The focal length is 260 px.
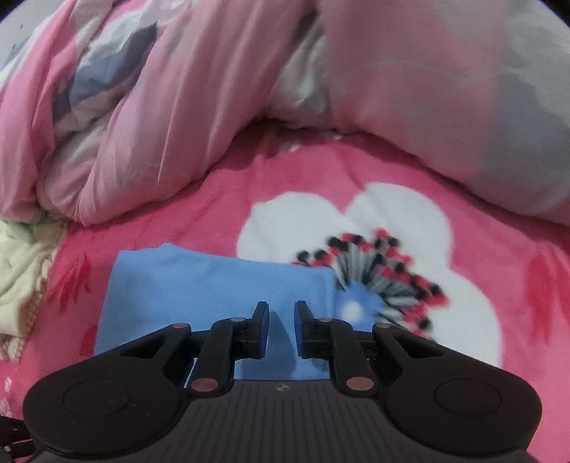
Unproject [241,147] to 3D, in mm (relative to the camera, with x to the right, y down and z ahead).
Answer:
(-49, -118, 303)

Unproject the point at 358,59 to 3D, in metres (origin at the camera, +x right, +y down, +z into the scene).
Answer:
(0.062, -0.151, 0.171)

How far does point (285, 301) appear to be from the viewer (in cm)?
17.1

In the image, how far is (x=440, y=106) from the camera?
0.151 m

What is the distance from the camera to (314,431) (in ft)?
0.141

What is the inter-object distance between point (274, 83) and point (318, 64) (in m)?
0.048

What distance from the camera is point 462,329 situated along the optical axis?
14.5cm

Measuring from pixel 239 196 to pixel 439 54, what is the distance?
0.744 feet

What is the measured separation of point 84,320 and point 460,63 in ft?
1.442

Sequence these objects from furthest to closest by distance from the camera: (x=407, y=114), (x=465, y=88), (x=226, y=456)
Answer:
(x=407, y=114)
(x=465, y=88)
(x=226, y=456)

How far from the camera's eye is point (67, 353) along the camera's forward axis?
0.754 ft

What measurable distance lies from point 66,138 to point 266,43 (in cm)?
30.6

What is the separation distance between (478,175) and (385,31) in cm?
13.2

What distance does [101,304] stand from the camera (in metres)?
0.255

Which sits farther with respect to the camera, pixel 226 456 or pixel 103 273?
pixel 103 273

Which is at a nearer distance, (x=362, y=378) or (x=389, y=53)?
(x=362, y=378)

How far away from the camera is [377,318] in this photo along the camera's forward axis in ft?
0.558

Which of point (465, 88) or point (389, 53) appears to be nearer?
point (465, 88)

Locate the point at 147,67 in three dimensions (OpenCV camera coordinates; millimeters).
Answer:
(-147, -193, 214)

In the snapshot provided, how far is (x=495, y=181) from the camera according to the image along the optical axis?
0.501 feet

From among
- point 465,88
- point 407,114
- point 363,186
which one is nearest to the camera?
point 465,88

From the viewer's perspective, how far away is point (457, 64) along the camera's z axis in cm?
11.8

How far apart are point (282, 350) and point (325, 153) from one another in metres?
0.208
